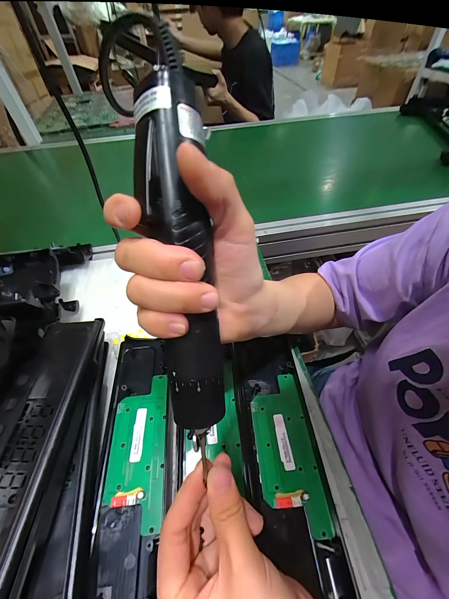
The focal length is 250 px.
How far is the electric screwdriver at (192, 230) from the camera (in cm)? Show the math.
Opposite edges: (164, 27), (204, 471)
Physical size parallel to the image plane ≈ 25.7 cm
Apparent size = √((204 - 164)² + (471 - 27)²) = 446 px
Distance = focal length · physical size / apparent size = 250 · 25.7 / 446 = 14.4 cm
